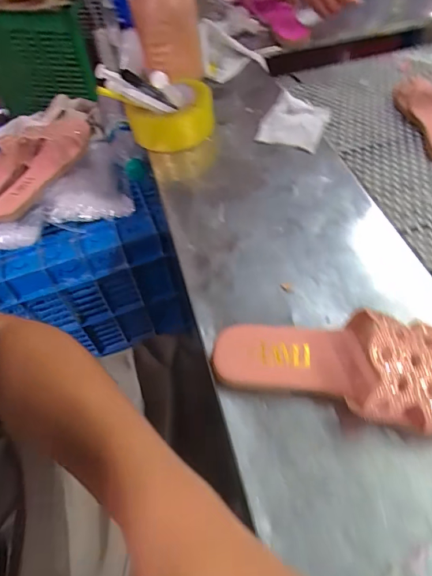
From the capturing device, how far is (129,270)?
0.67 metres

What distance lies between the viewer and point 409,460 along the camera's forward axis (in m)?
0.30

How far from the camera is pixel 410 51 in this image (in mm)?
770

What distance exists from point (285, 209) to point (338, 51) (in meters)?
0.47

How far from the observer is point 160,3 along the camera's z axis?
1.865 feet

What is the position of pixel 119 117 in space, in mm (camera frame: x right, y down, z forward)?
(-171, -303, 716)

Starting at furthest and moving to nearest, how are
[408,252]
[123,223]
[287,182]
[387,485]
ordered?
1. [123,223]
2. [287,182]
3. [408,252]
4. [387,485]

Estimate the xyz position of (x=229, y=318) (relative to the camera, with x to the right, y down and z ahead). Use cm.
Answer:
(1.4, 3.1, 39.5)

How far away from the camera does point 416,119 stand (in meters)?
0.60

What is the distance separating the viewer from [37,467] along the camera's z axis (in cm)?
36.1

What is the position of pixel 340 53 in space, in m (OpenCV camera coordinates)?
(0.240, -0.451, 0.758)

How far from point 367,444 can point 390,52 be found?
2.609 ft

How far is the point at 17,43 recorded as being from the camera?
1387mm

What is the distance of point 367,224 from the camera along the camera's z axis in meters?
0.44

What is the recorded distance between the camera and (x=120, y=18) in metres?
0.70

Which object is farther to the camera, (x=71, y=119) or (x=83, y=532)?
(x=71, y=119)

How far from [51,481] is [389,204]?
485 mm

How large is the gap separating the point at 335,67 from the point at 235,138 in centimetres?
36.0

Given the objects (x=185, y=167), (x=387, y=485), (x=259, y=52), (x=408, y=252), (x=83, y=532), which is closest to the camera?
(x=387, y=485)

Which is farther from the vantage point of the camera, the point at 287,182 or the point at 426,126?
the point at 426,126

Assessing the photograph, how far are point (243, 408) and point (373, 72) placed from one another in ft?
2.31

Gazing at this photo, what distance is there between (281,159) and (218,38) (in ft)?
1.05

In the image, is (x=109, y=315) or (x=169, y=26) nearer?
(x=169, y=26)
